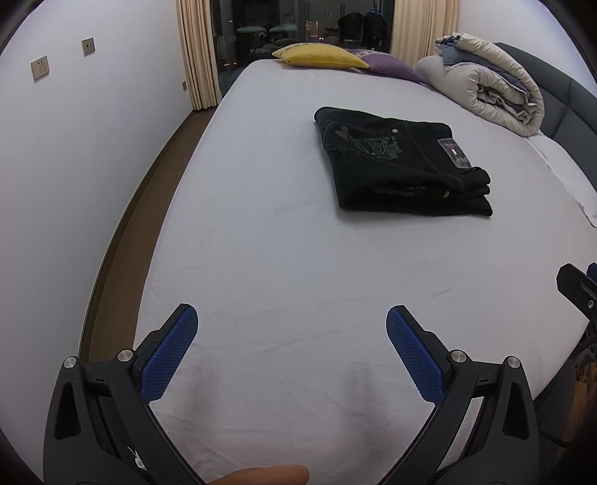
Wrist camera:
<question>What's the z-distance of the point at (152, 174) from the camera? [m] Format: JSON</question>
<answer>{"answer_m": 1.421}</answer>
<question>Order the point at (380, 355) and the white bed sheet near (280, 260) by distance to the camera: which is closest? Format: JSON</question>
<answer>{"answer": "point at (380, 355)"}</answer>
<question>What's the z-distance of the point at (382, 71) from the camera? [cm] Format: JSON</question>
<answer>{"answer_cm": 92.9}</answer>
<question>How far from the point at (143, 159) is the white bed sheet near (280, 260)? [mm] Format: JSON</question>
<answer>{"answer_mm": 1610}</answer>
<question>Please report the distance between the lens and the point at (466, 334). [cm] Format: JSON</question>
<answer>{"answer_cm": 15.9}</answer>
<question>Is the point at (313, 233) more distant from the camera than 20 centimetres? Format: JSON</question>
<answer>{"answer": true}</answer>
